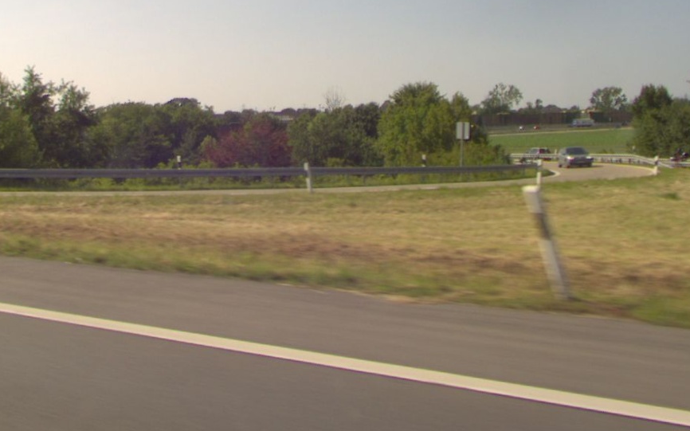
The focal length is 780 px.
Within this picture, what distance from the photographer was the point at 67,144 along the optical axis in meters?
40.8

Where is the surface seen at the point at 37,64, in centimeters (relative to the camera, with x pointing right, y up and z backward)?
(-1608, 748, -3865)

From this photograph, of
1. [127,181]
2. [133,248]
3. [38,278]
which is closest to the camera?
[38,278]

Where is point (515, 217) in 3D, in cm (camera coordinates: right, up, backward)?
(467, 1, -2350)

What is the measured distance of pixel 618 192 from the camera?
30835 millimetres

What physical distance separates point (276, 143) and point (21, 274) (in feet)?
99.9

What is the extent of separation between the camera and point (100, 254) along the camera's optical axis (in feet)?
31.4

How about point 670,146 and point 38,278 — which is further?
point 670,146

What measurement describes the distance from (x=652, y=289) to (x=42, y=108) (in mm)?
36426

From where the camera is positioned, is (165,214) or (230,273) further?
(165,214)

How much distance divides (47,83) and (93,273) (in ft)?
113

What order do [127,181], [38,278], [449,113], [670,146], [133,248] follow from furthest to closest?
[670,146], [449,113], [127,181], [133,248], [38,278]

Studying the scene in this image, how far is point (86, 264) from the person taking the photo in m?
9.07

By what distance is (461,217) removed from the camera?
22891 mm

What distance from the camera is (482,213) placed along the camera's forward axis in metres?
23.8

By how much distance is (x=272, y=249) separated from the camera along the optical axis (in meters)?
11.8

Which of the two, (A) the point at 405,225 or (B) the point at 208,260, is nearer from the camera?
(B) the point at 208,260

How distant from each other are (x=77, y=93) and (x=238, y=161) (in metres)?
10.6

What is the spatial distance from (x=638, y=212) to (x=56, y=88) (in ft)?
96.9

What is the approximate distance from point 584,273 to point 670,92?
8068cm

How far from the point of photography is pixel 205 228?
1613 cm

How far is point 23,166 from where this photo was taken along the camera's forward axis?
31.6 metres

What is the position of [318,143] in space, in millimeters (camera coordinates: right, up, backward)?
(-2656, 6440, -74076)
